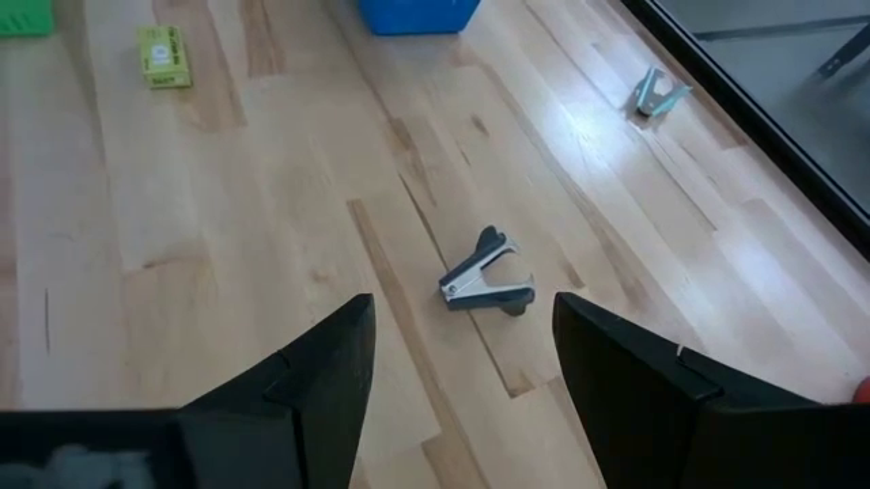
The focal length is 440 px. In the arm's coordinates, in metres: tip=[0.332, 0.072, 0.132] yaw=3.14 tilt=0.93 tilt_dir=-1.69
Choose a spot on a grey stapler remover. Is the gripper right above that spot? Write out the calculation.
Grey stapler remover: at (472, 284)
Going straight down, the gripper lands at: (410, 425)
Offset right in the image ~ 0.034 m
Offset up in the image ~ 0.079 m
Image right, in the arm's axes = (cos(yaw), sin(yaw)) = (cos(3.14), sin(3.14)) = (-1.000, 0.002)
Image up, in the arm's axes = (-sin(yaw), cos(yaw)) = (-0.002, -1.000)
Move = offset right * image right + offset up * image up = 0.034 * (-1.000, 0.002) + 0.079 * (-0.002, -1.000) = (-0.034, -0.079) m
Target = tip + move = (0.332, 0.072) + (-0.034, -0.079) = (0.298, -0.007) m
Distance to move = sqrt((-0.034)**2 + (-0.079)**2) = 0.086 m
Lined up (within 0.02 m)? 0.086 >= 0.02, so no
